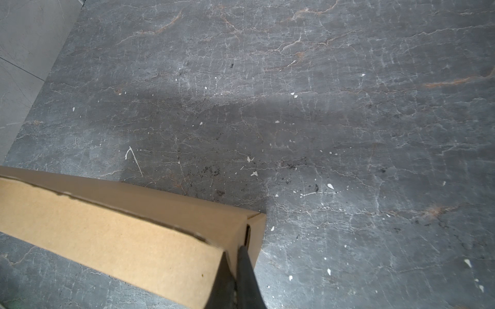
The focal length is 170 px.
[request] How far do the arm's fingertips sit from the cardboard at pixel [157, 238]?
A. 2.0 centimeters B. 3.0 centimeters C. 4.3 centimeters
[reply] C.
